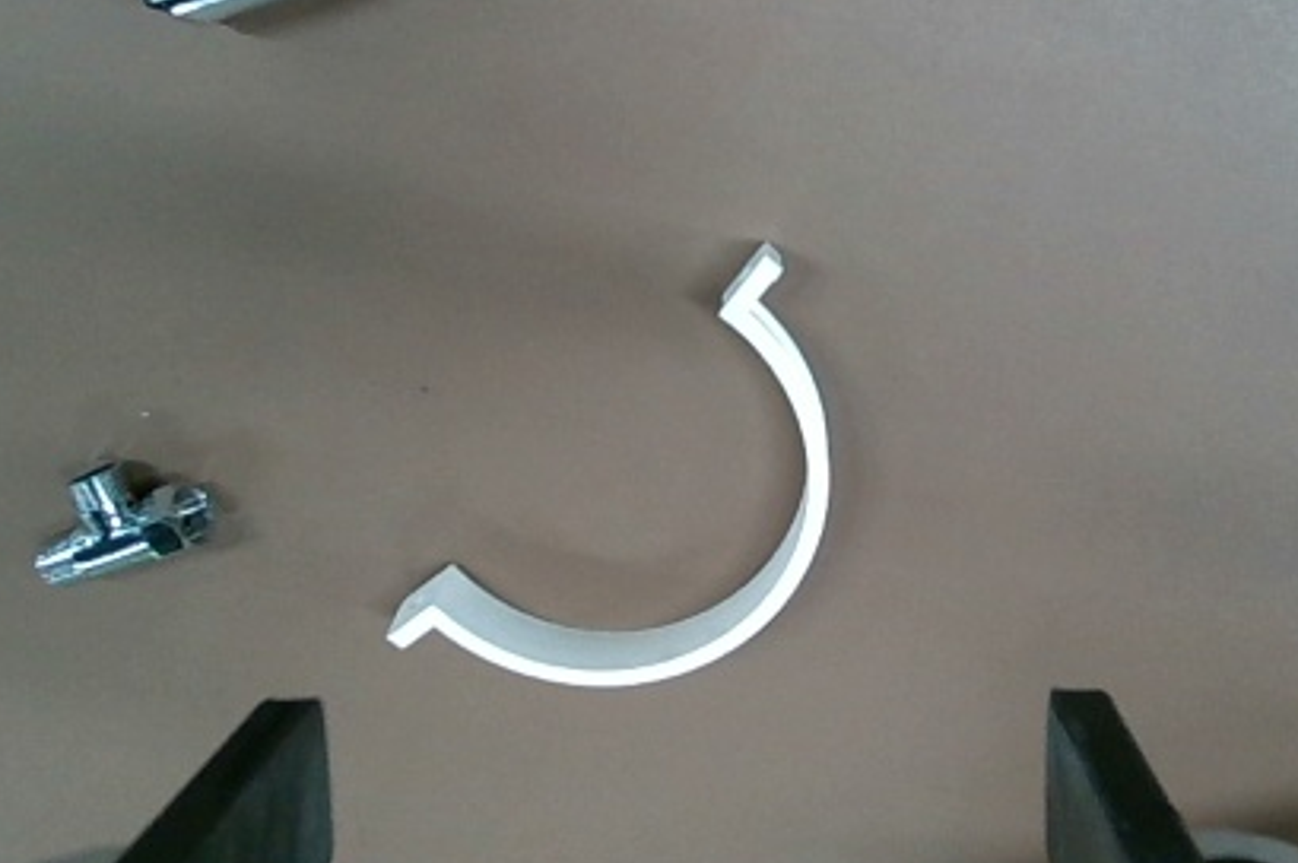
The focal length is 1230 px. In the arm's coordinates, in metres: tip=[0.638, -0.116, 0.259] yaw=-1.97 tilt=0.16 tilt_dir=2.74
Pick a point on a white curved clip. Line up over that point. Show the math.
White curved clip: at (541, 648)
Spot straight below the gripper: (740, 247)
Gap right in the picture ≈ -0.075 m
Gap up in the picture ≈ -0.146 m
Picture right, in the arm's axes = (cos(yaw), sin(yaw)) = (cos(-1.97), sin(-1.97)) = (-0.389, -0.921)
Picture up, in the arm's axes = (-sin(yaw), cos(yaw)) = (0.921, -0.389)
Move = gap right * picture right + gap up * picture up = -0.075 * (-0.389, -0.921) + (-0.146) * (0.921, -0.389) = (-0.105, 0.126) m
Goal = tip + move = (0.638, -0.116) + (-0.105, 0.126) = (0.533, 0.010) m
Length of the move = sqrt((-0.105)^2 + 0.126^2) = 0.164 m
Lined up to begin with (within 0.02 m)? 0.164 >= 0.02, so no
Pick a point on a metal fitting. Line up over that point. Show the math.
Metal fitting: at (122, 531)
Spot straight below the gripper: (740, 247)
Gap right in the picture ≈ -0.219 m
Gap up in the picture ≈ -0.094 m
Picture right, in the arm's axes = (cos(yaw), sin(yaw)) = (cos(-1.97), sin(-1.97)) = (-0.389, -0.921)
Picture up, in the arm's axes = (-sin(yaw), cos(yaw)) = (0.921, -0.389)
Move = gap right * picture right + gap up * picture up = -0.219 * (-0.389, -0.921) + (-0.094) * (0.921, -0.389) = (-0.001, 0.238) m
Goal = tip + move = (0.638, -0.116) + (-0.001, 0.238) = (0.637, 0.122) m
Length of the move = sqrt((-0.001)^2 + 0.238^2) = 0.238 m
Lined up to begin with (within 0.02 m)? 0.238 >= 0.02, so no
